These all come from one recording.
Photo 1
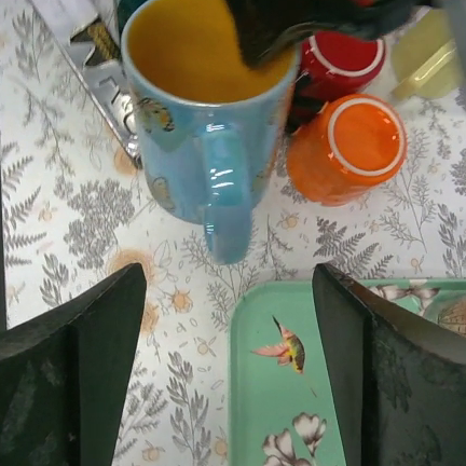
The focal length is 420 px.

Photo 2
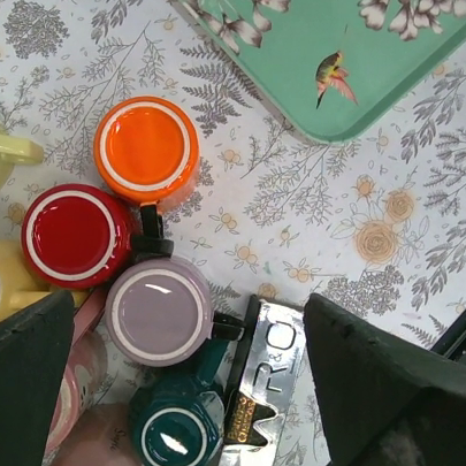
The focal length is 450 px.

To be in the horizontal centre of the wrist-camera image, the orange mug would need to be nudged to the right.
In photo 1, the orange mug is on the right.
